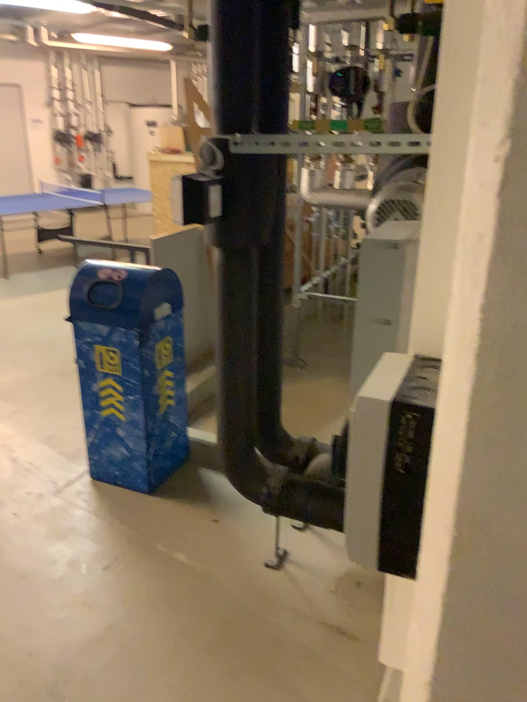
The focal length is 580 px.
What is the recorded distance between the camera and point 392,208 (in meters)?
1.31

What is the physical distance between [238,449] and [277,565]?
505 millimetres

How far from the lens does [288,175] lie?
3.64m

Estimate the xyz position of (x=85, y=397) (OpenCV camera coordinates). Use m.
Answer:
(-0.85, 0.26, 2.78)

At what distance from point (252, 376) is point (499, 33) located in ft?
6.34

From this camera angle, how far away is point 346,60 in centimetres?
354

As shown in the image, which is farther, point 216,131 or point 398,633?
point 216,131

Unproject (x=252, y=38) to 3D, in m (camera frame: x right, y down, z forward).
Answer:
(-0.03, -1.03, 1.97)

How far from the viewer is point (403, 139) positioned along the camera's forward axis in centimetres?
162

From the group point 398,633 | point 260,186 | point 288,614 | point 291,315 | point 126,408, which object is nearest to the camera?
point 398,633

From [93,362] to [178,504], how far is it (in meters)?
0.78

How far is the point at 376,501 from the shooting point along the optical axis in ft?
2.39

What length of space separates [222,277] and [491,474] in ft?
5.00

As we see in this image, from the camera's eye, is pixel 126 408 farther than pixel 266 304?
Yes

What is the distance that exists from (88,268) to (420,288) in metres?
2.16

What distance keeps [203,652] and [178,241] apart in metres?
2.88

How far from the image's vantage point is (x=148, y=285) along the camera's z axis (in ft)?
8.38

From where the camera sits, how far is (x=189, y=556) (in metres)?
2.40

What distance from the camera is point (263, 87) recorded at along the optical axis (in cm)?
205

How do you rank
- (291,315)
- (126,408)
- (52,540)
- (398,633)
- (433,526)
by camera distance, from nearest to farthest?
(433,526)
(398,633)
(52,540)
(126,408)
(291,315)

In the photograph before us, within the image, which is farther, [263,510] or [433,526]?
[263,510]

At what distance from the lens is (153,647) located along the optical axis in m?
1.99

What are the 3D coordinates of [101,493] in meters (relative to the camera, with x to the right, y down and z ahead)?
(-0.77, 0.72, 2.81)
